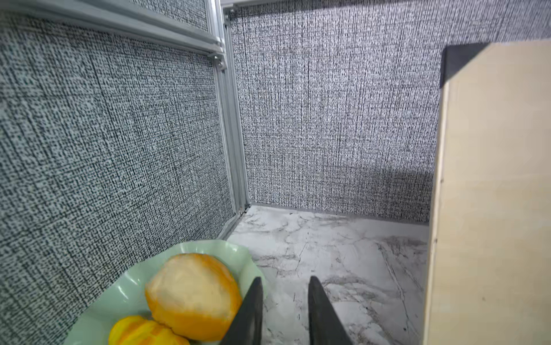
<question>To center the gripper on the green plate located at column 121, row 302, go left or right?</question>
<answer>The green plate located at column 121, row 302? left.</answer>
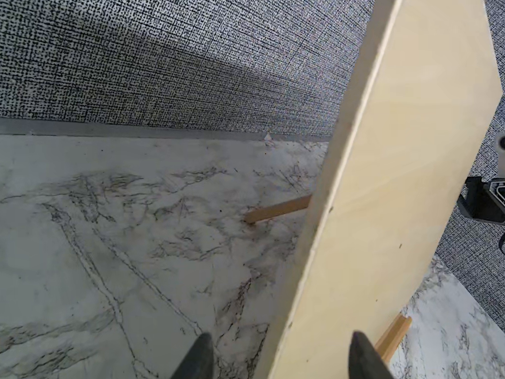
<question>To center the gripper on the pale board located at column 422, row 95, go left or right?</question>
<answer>The pale board located at column 422, row 95? right.</answer>
